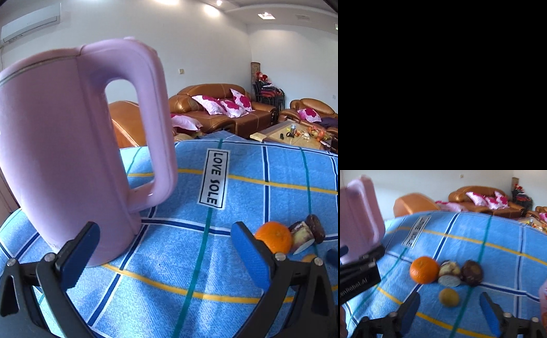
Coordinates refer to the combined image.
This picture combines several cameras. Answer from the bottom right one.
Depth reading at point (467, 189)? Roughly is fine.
1975 millimetres

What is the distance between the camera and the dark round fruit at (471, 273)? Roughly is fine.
141 millimetres

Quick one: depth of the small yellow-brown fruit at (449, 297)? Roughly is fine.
123 millimetres

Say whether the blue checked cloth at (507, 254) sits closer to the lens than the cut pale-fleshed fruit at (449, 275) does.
no

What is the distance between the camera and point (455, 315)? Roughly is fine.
116 millimetres

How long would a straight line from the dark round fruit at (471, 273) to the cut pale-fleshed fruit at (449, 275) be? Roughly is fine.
32 millimetres

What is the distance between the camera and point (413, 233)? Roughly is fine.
240 millimetres

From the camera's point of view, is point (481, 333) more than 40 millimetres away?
yes

